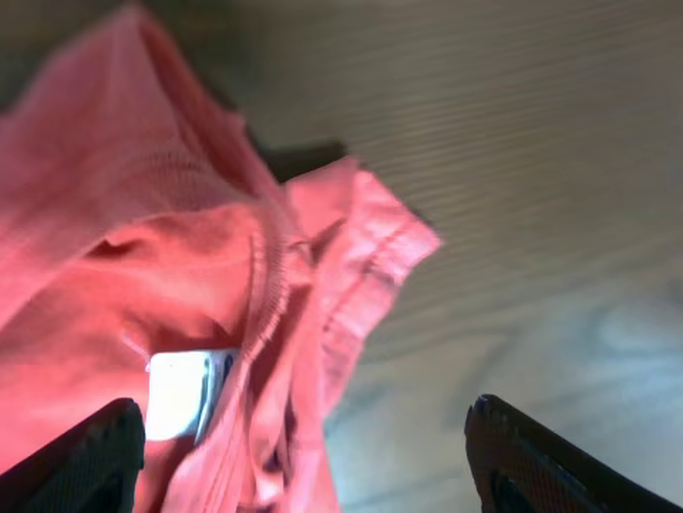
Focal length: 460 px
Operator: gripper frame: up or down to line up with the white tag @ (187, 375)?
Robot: Down.
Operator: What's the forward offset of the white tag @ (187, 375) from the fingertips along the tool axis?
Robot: 8.2 centimeters.
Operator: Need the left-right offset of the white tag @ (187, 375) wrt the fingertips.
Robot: 5.0 centimeters to the left.
